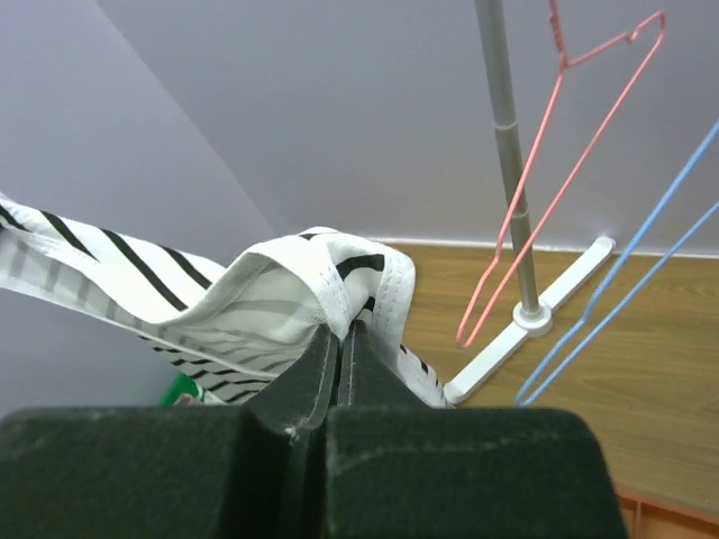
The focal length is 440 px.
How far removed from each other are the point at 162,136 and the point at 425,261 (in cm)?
54.6

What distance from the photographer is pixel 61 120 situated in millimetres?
661

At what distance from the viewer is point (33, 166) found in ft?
2.076

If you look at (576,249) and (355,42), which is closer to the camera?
(355,42)

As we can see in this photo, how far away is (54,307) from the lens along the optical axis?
0.666 metres

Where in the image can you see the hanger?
(629, 249)

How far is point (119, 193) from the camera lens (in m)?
0.746

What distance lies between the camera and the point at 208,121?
0.863 meters

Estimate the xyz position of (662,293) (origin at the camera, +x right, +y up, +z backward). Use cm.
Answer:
(44.9, -3.2, -65.3)

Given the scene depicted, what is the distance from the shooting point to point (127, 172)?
75.6cm

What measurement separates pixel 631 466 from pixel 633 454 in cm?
1.5

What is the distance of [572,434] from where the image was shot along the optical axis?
33 millimetres

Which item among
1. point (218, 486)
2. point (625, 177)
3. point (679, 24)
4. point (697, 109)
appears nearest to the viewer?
point (218, 486)

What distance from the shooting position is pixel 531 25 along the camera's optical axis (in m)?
0.512

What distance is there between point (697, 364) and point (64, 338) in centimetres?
91.4

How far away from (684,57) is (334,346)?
0.573 m

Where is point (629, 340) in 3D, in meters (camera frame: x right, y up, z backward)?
(0.384, -0.099, -0.629)

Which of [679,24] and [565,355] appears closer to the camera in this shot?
[679,24]
